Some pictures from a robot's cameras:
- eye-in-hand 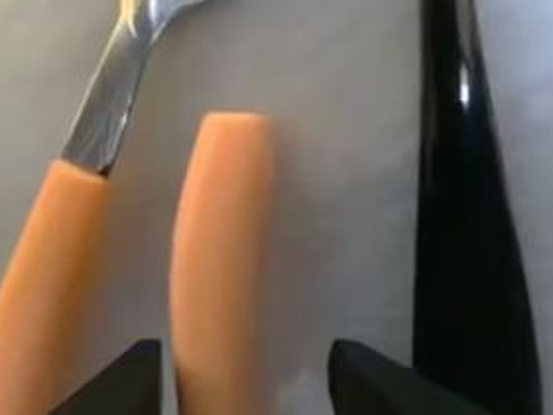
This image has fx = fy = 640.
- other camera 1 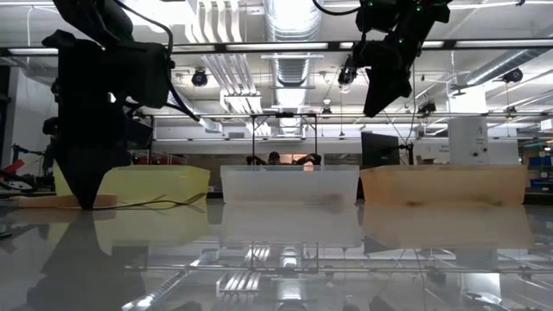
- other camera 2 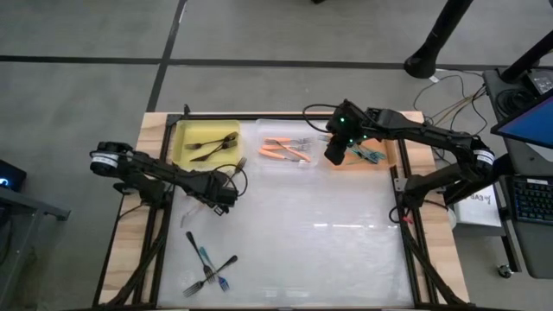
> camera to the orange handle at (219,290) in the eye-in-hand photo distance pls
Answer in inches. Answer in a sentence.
The camera is 4.0 in from the orange handle at (219,290) in the eye-in-hand photo.
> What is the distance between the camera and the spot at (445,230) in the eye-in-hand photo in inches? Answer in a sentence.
The spot at (445,230) in the eye-in-hand photo sits about 4.0 in away.
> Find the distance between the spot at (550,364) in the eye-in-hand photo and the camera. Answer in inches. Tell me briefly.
Looks like 4.3 in.
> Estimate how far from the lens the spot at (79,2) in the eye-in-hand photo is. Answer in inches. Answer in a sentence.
It's about 4.4 in away.
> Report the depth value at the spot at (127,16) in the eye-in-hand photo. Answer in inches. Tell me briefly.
4.3 in, roughly.
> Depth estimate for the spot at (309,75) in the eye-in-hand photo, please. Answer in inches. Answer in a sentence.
The depth is 4.3 in.
